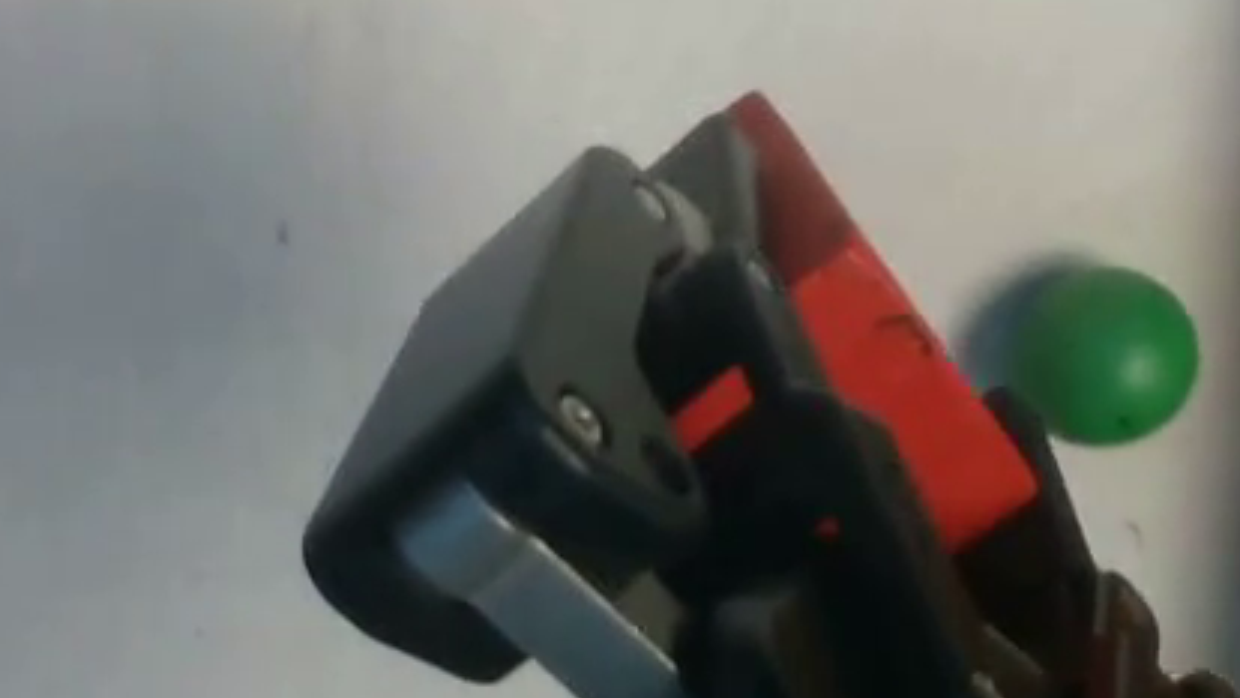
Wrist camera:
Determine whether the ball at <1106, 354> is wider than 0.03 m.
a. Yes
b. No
a.

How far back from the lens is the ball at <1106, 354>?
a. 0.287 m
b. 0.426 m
b.

